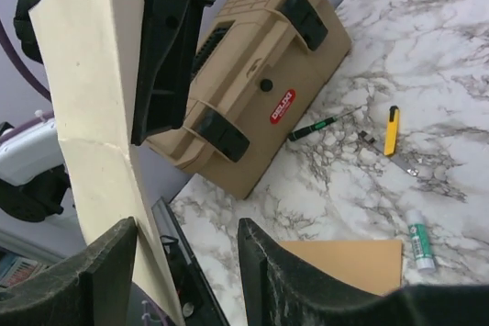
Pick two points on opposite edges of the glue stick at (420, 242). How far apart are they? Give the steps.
Real size: about 8.2 cm
Endpoints: (412, 209), (427, 271)
Apparent size = sqrt((427 - 412)^2 + (271 - 209)^2) = 64 px
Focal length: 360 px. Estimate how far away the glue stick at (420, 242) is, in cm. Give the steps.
Distance from the camera = focal length * real size / apparent size = 360 * 8.2 / 64 = 46.1 cm
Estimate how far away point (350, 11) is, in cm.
82.6
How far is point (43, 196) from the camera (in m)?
0.509
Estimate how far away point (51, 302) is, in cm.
6.7
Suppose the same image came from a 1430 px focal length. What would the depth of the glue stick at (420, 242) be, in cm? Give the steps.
Distance from the camera = focal length * real size / apparent size = 1430 * 8.2 / 64 = 183.2 cm
